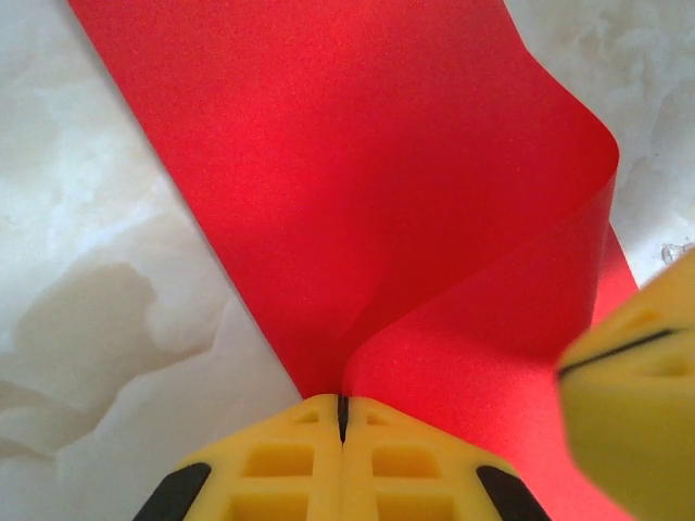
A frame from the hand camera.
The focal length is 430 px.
**depth from camera for the point at (340, 439)
In meters, please. No need to be exact. Format: JSON**
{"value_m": 0.07}

**Which is the more faraway one, the point at (50, 286) or the point at (525, 389)? Format: JSON**
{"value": "point at (525, 389)"}

**What distance is the point at (475, 431) from the camera at? In meters, please. No need to be exact. Format: JSON**
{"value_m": 0.11}

**distance camera the point at (111, 475)
In meters, please. No need to be exact. Format: JSON**
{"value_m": 0.08}

**Where along the depth axis is the point at (251, 149), counting from the camera? In meters, please. No need to be exact. Format: JSON**
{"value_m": 0.09}

**Range to the point at (306, 46)? In meters, please. No need to be exact. Format: JSON**
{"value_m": 0.10}

